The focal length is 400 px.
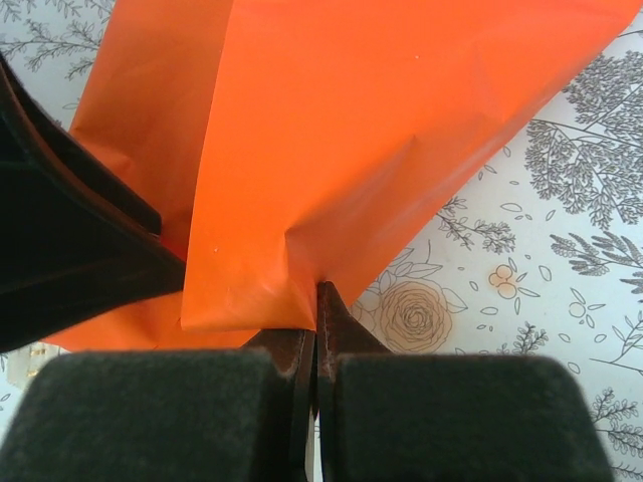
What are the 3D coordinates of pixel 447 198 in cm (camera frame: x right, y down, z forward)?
(5.7, -1.9, 18.2)

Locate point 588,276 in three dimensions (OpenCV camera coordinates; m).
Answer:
(0.139, 0.020, 0.206)

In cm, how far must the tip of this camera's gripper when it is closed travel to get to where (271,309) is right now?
4.9

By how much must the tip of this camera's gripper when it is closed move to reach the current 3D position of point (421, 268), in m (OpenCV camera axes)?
(0.053, -0.004, 0.059)

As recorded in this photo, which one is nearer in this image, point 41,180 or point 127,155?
point 41,180

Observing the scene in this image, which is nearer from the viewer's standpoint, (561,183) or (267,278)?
(267,278)

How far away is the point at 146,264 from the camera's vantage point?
15.3 cm

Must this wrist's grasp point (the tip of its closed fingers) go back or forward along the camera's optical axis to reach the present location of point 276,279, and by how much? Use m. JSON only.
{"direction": "back", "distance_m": 0.046}

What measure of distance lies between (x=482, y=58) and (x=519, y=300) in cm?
12.1

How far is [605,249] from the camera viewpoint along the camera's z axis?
208 mm

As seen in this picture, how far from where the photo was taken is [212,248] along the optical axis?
109mm

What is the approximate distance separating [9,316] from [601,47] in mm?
278

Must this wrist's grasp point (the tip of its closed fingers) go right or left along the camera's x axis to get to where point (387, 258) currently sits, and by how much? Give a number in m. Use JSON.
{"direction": "right", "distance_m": 0.031}

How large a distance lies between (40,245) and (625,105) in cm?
28.8

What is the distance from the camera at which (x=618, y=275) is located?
206 millimetres

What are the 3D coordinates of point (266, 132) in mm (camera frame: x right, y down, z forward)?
(-18, -34, 123)

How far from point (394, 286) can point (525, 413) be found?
177 mm

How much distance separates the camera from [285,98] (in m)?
0.13

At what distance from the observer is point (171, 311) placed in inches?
7.18

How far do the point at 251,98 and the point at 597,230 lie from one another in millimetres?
194

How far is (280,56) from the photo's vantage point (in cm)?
13.4

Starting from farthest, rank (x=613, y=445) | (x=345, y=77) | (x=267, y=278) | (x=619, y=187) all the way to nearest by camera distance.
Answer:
(x=619, y=187), (x=613, y=445), (x=345, y=77), (x=267, y=278)

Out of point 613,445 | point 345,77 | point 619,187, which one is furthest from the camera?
point 619,187

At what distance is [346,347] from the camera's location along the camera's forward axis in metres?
0.08

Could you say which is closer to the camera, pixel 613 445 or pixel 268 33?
pixel 268 33

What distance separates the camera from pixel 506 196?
0.703 feet

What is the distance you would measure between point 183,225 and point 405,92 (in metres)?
0.13
